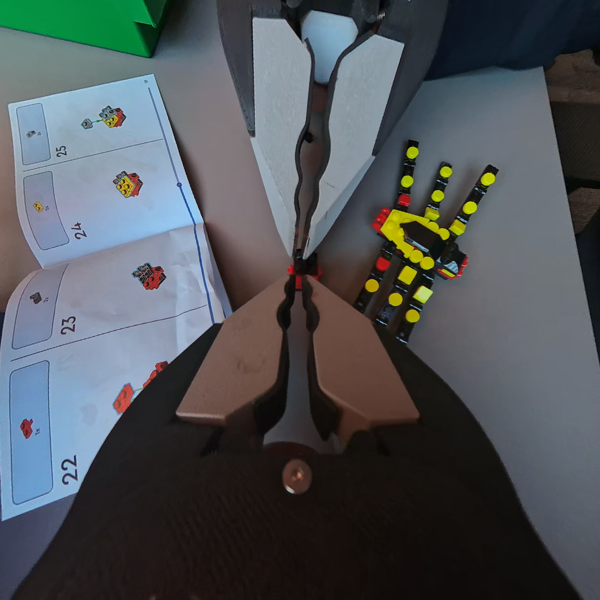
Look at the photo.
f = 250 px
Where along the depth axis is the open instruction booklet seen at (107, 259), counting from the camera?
152 millimetres.
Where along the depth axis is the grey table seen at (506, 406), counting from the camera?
164 millimetres.
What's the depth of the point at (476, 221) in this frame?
190 millimetres.
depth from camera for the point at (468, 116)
209 millimetres.
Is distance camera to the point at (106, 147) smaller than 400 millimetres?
Yes.
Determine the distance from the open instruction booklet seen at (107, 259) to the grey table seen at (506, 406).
268 millimetres.
